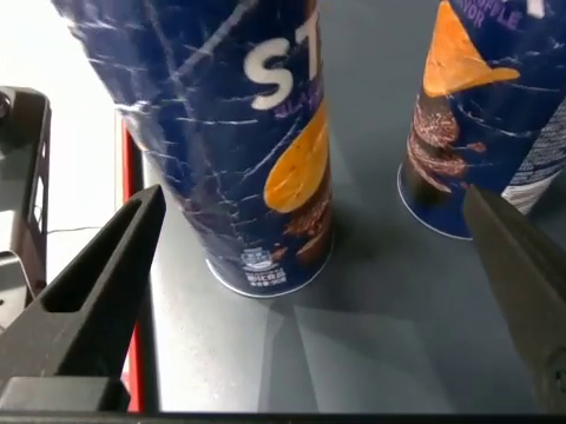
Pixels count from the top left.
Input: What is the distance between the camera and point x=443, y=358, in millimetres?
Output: 175 mm
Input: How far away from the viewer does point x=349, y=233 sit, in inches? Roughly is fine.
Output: 8 in
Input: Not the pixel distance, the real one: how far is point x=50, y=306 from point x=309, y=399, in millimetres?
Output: 127 mm
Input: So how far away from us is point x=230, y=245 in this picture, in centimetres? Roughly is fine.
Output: 15 cm
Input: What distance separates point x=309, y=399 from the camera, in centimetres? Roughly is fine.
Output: 17 cm
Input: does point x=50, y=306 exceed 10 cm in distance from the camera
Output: no
